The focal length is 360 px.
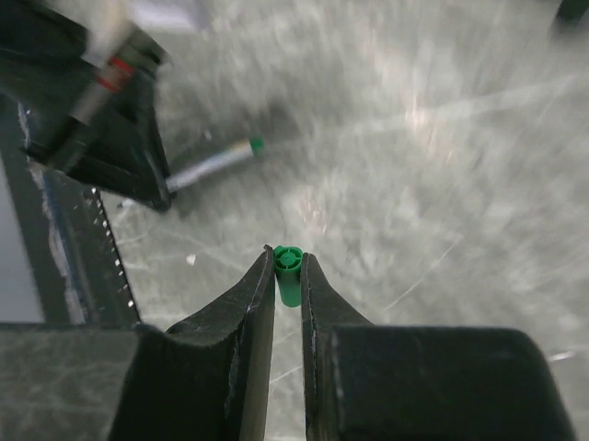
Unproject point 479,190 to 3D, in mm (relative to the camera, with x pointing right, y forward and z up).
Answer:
(110, 223, 17)

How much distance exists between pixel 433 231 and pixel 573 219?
0.076m

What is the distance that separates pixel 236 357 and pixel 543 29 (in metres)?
0.259

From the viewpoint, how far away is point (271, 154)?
28.2 cm

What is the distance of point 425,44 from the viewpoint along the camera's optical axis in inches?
9.55

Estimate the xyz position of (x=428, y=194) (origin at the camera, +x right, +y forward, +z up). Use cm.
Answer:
(8.2, 23.5, 1.6)

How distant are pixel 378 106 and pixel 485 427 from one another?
0.246 metres

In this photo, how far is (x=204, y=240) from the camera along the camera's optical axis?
0.300m

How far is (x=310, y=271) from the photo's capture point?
4.86 inches

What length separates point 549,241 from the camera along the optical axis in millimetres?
207

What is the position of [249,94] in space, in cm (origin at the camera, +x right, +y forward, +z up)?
(-4.2, 29.4, 10.1)

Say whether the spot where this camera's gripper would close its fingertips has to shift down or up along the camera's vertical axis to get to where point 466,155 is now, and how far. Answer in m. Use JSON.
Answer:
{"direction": "up", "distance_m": 0.058}

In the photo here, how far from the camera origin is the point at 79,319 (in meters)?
0.344

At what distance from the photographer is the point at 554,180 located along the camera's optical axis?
20.8 cm

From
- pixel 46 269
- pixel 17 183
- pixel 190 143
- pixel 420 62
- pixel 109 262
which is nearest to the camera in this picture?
pixel 420 62

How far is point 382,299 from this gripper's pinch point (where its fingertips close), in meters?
0.115

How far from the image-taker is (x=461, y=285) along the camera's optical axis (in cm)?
22.3

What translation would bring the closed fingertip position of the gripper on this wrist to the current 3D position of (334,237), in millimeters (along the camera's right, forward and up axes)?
(29, 108, 5)

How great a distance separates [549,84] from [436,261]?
4.90 inches

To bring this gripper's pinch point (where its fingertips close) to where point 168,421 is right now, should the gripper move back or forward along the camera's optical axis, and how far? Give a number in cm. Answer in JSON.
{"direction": "back", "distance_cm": 10.6}

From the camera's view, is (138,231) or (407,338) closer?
(407,338)

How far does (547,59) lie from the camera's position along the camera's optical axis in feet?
0.702

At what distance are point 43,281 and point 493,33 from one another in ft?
1.483

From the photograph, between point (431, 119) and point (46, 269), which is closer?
point (431, 119)

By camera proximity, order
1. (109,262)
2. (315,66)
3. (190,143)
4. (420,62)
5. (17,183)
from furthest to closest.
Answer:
(17,183) → (109,262) → (190,143) → (315,66) → (420,62)

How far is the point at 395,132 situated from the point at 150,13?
163 millimetres
